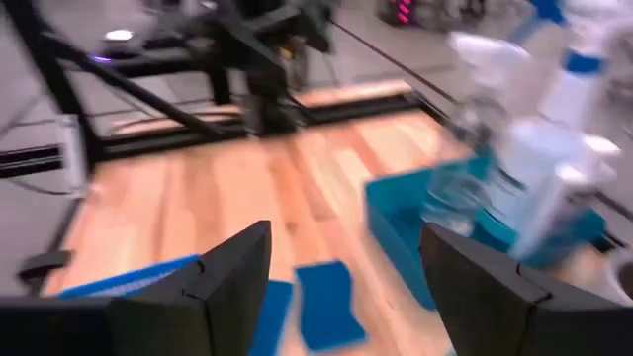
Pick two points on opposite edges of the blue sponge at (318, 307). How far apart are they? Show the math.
Actual size ≈ 6.1 cm
Edges: (300, 312), (350, 300)
Apparent size = √((350 − 300)² + (312 − 300)²) = 51 px
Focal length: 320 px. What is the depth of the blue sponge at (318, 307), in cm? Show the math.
Depth = focal length × actual size / apparent size = 320 × 6.1 / 51 = 38.3 cm
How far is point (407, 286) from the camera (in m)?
0.404
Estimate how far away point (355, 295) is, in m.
0.397
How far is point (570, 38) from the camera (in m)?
0.324
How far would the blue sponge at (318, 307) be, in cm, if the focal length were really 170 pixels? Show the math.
Depth = focal length × actual size / apparent size = 170 × 6.1 / 51 = 20.3 cm
